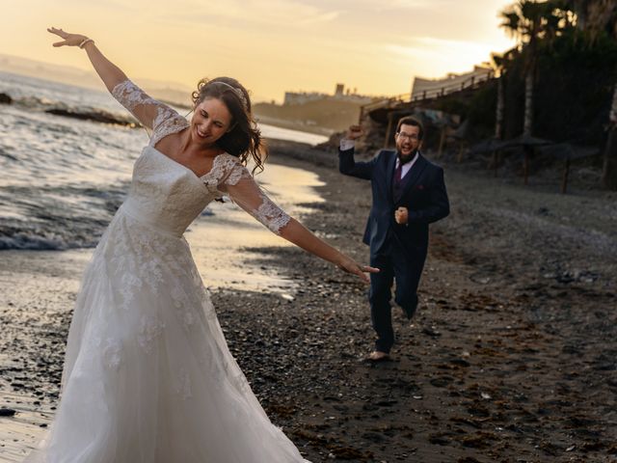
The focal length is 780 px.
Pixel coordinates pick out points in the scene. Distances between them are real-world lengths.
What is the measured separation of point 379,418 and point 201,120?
2973mm

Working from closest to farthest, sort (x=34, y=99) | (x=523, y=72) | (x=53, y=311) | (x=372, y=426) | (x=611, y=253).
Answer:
(x=372, y=426) < (x=53, y=311) < (x=611, y=253) < (x=523, y=72) < (x=34, y=99)

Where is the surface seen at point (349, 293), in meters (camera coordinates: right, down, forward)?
(0.54, 0.82, 10.34)

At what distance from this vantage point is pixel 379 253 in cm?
689

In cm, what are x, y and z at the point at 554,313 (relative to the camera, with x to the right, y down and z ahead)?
(303, 101, 965)

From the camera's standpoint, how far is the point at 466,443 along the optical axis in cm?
522

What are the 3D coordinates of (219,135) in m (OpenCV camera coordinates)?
(-0.40, -0.43, 3.56)

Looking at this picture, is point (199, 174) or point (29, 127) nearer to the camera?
point (199, 174)

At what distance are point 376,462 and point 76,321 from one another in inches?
82.5

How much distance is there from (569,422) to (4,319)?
193 inches

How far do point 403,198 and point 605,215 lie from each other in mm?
17668

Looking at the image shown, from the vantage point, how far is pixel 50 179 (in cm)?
2100

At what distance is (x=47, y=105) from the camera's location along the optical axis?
74312 millimetres

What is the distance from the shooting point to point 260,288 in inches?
392

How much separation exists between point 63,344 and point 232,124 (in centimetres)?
372

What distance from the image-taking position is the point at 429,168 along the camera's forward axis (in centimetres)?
676

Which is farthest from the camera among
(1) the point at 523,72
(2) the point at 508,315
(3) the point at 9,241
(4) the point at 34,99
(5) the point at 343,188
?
(4) the point at 34,99

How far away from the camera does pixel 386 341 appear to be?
715 centimetres

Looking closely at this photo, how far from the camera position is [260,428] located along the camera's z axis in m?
3.89

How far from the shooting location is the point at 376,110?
192ft

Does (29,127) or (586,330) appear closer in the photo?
(586,330)

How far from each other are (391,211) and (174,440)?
3754mm

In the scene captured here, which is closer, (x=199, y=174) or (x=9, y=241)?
(x=199, y=174)
